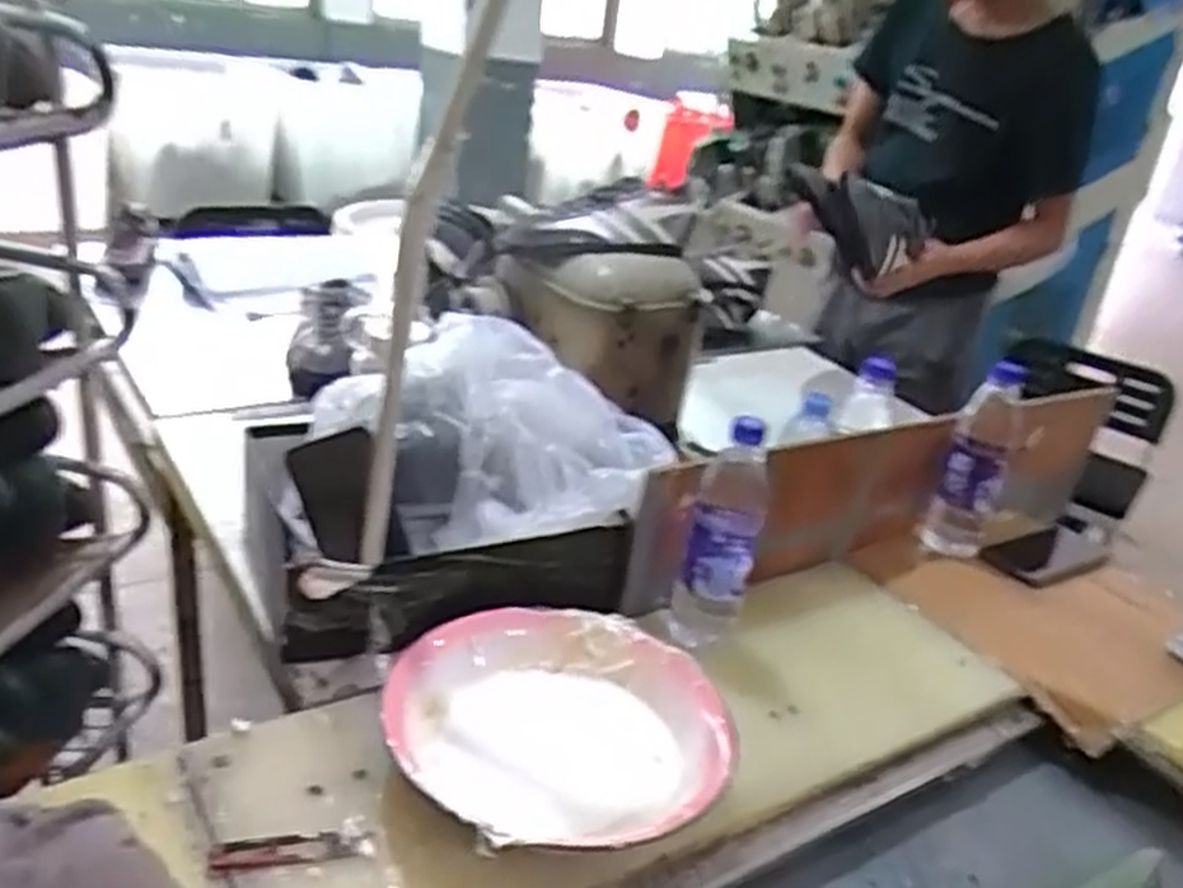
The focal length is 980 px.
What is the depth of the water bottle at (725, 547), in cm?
93.1
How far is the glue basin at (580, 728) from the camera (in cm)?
74.9
